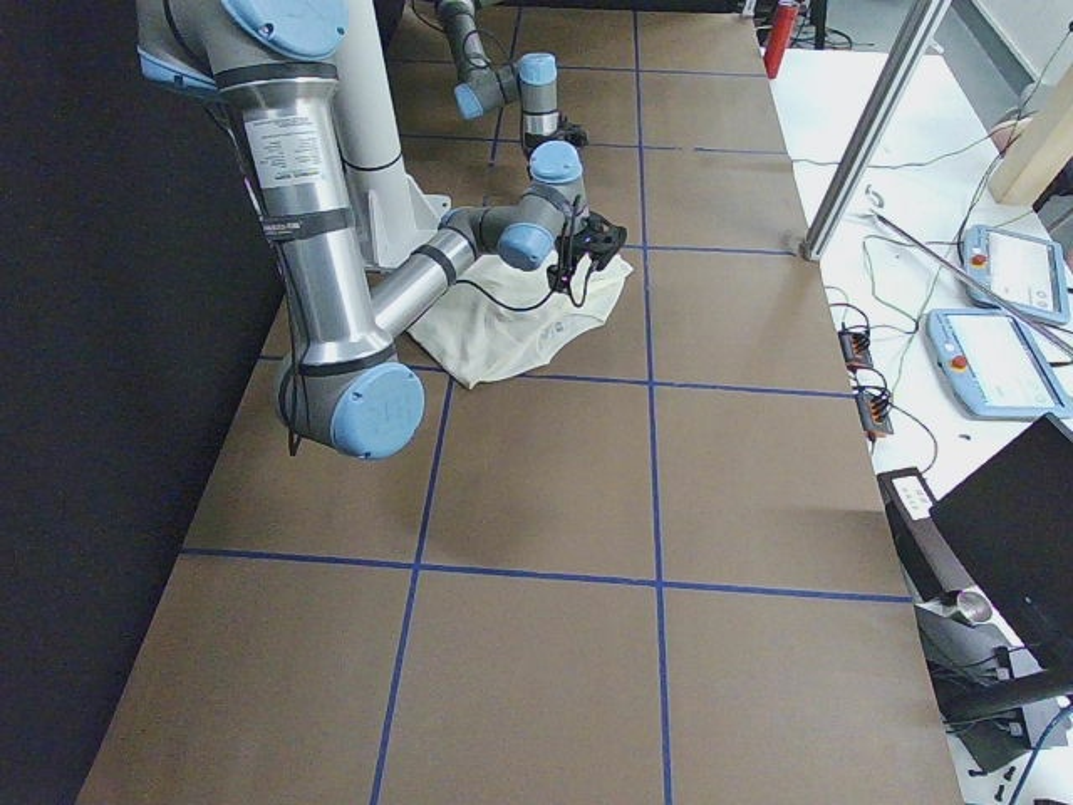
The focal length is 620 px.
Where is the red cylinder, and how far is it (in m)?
(783, 24), 1.958 m
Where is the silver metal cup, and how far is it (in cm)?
(973, 607), 106.2 cm
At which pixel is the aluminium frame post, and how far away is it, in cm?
(876, 129), 115.9 cm
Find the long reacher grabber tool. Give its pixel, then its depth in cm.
(1035, 326), 139.5 cm
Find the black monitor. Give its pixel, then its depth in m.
(1011, 519), 0.862 m
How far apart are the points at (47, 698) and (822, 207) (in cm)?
159.4
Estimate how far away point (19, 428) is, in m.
0.746
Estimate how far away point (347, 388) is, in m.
0.678
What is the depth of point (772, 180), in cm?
161.3
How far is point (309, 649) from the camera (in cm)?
94.7
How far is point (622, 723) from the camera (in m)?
0.890
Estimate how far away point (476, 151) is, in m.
1.668
